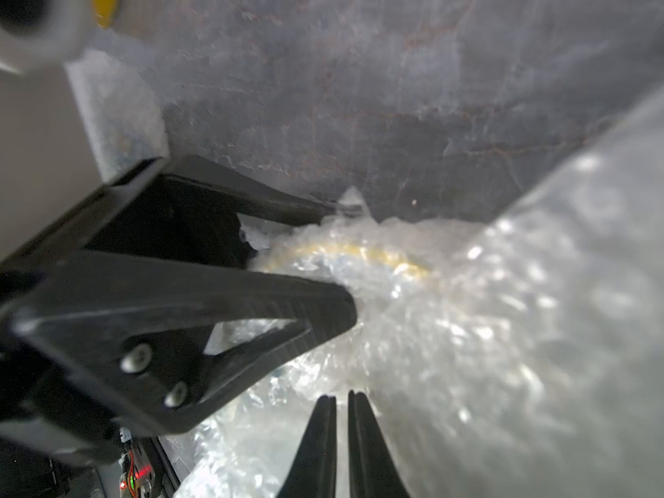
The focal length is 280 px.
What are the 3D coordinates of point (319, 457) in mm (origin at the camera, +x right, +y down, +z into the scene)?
(-3, 46, 67)

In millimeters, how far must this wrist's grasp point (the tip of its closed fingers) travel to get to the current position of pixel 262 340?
35

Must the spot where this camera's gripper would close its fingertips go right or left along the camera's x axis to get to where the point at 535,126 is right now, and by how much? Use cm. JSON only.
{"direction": "right", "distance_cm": 6.4}

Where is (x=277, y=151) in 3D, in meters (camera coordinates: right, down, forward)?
(-0.032, -0.054, 0.167)

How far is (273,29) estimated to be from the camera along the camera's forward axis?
158 millimetres

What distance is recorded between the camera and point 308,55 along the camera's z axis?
0.477 ft

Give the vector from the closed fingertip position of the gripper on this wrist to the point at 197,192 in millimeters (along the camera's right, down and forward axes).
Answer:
(-58, -72, 20)

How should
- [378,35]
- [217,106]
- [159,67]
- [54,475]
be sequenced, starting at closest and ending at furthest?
1. [378,35]
2. [217,106]
3. [159,67]
4. [54,475]

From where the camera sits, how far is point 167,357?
89 millimetres

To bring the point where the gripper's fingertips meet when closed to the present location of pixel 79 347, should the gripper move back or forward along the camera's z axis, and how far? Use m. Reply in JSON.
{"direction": "back", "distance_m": 0.024}

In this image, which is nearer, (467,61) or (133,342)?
(133,342)

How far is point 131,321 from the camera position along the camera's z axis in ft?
0.237

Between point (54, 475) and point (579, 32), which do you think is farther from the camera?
point (54, 475)

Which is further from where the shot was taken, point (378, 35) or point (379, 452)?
point (378, 35)

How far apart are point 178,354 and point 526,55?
0.482 feet

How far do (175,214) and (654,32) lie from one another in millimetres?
166

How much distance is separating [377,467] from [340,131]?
0.126 metres

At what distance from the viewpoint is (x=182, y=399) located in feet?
0.307

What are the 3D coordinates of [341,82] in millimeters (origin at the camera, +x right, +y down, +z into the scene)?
(5, -75, 135)

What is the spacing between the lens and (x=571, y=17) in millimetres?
82

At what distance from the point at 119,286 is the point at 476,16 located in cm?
13.9

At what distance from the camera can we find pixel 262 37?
165 mm

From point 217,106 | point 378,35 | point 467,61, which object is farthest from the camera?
point 217,106

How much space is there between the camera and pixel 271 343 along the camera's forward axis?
0.310 feet

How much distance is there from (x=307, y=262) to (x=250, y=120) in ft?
0.418

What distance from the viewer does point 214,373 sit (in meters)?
0.099

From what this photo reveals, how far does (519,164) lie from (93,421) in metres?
0.157
